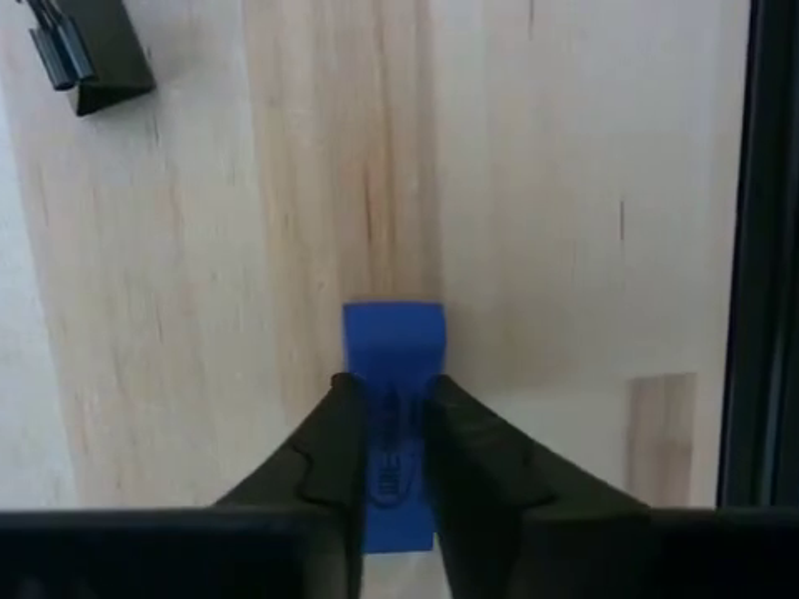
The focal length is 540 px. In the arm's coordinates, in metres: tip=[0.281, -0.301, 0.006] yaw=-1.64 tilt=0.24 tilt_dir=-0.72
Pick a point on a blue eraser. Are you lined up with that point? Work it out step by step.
Blue eraser: at (393, 360)
Where the gripper would land: (395, 399)
Error right in the picture ≈ -0.004 m
Error up in the picture ≈ 0.012 m
Picture right, in the arm's axes = (cos(yaw), sin(yaw)) = (cos(-1.64), sin(-1.64)) = (-0.069, -0.998)
Picture up, in the arm's axes = (-sin(yaw), cos(yaw)) = (0.998, -0.069)
Move = error right × picture right + error up × picture up = -0.004 × (-0.069, -0.998) + 0.012 × (0.998, -0.069) = (0.012, 0.003) m
Target = tip + move = (0.281, -0.301) + (0.012, 0.003) = (0.293, -0.298) m
Distance to move = √(0.012² + 0.003²) = 0.012 m
Lined up (within 0.02 m)? 0.012 < 0.02, so yes
